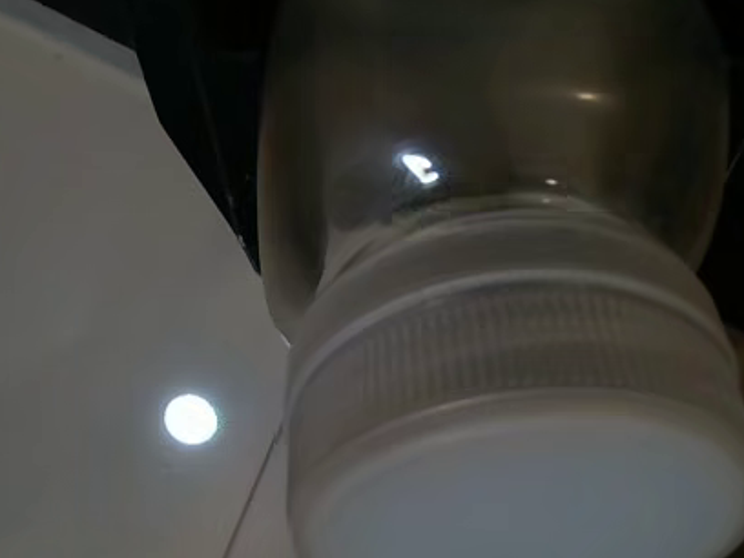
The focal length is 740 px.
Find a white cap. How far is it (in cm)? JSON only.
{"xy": [524, 444], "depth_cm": 5.9}
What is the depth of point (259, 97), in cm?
7.5
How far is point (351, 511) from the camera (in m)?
0.064
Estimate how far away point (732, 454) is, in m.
0.063
